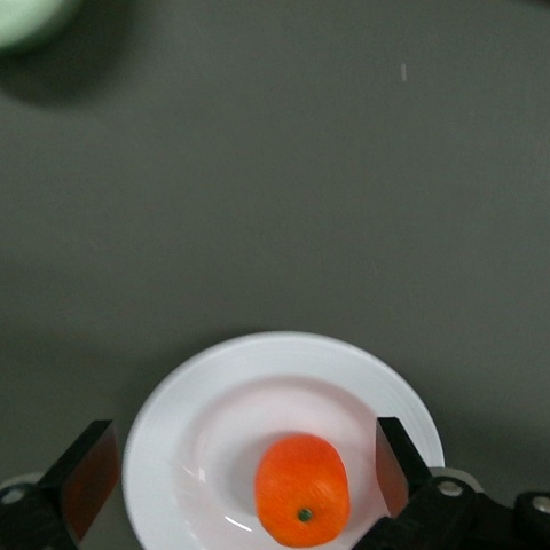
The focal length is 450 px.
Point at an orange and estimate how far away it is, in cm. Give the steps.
Pixel: (304, 490)
Edge pixels: (254, 496), (347, 485)
Size in pixels = √((347 − 254)² + (496 − 485)²) = 94 px
Real size ≈ 6.1 cm
Depth = focal length × real size ÷ size in pixels = 450 × 6.1 ÷ 94 = 29.2 cm
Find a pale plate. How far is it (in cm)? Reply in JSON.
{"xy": [193, 434], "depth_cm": 31.5}
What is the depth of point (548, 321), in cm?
31.9
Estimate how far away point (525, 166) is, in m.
0.301
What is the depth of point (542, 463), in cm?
33.9
